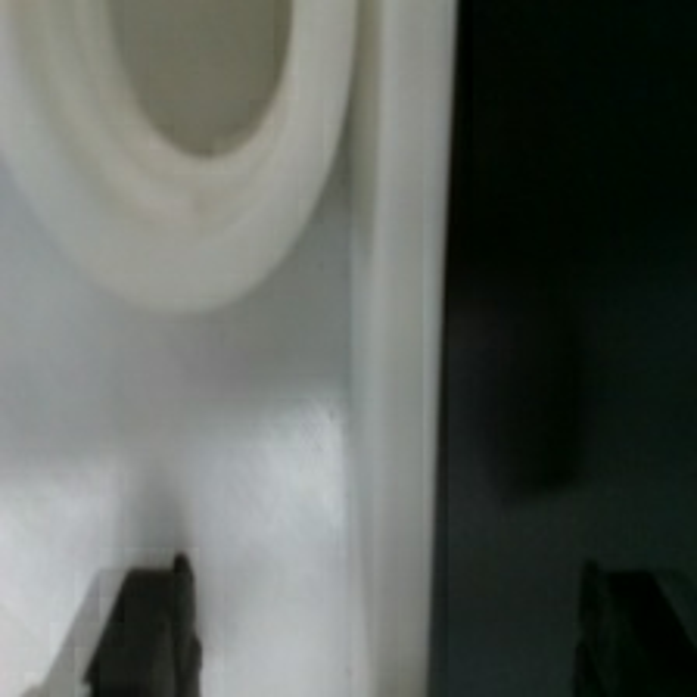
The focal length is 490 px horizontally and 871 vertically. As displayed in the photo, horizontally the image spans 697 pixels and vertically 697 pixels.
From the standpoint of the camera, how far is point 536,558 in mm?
100

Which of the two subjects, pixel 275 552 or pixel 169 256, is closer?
pixel 169 256

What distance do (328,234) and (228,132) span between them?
0.018 m

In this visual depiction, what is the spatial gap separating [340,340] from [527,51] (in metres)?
0.040

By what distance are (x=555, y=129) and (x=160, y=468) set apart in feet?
0.245

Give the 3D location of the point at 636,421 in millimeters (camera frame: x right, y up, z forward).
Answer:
(55, -9, 96)

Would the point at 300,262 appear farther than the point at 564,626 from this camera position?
No

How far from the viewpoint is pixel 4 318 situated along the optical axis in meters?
0.076

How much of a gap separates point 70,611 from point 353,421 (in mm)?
55

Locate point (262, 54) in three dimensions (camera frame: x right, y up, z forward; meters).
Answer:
(-0.013, 0.024, 0.073)

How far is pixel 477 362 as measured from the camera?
0.089 m

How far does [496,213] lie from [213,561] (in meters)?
0.062

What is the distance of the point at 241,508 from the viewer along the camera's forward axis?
89 mm

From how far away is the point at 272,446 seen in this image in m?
0.087

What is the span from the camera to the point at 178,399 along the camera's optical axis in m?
0.083

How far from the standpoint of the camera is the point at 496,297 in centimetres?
8.7

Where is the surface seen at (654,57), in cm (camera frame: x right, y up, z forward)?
(5.0, 2.7, 8.2)

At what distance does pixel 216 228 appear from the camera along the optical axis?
7.2 centimetres

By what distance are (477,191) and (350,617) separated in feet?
0.170

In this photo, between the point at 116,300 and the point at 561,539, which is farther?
the point at 561,539

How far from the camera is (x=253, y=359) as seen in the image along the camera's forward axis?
8.3cm
